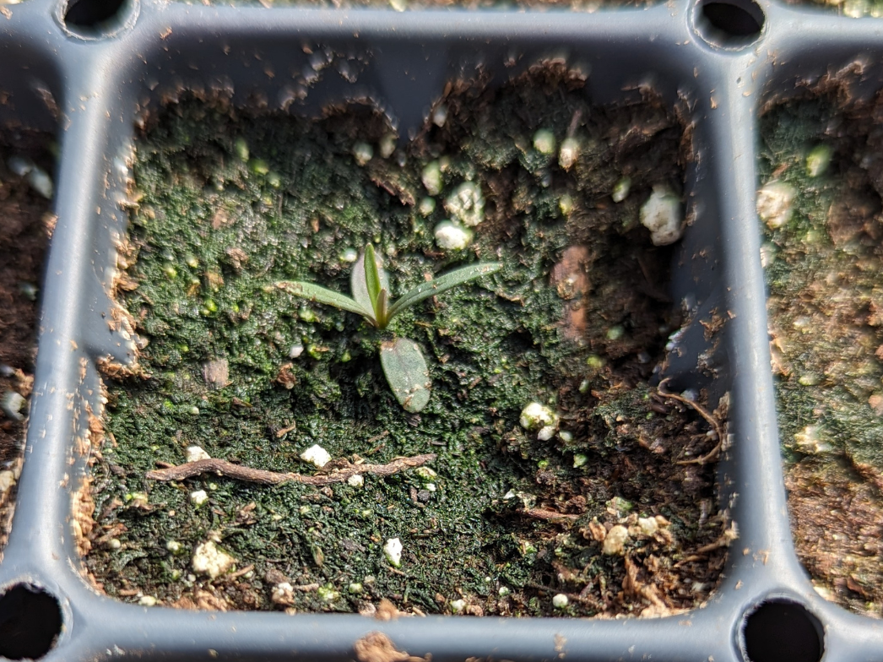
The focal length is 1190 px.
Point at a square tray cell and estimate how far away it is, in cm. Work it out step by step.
Position in the image: (468, 337)
Edges: (111, 378), (717, 415)
Apparent size = sqrt((717 - 111)**2 + (415 - 378)**2) = 607 px
True size ~ 4.5 cm
Depth = focal length * true size / apparent size = 1190 * 4.5 / 607 = 8.8 cm
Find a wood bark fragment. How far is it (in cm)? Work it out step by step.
Position in the image: (287, 477)
Edges: (148, 477), (432, 459)
Apparent size = sqrt((432 - 148)**2 + (477 - 459)**2) = 285 px
True size ~ 2.0 cm
Depth = focal length * true size / apparent size = 1190 * 2.0 / 285 = 8.4 cm
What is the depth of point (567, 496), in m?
0.085
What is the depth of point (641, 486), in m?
0.084
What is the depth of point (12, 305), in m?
0.090
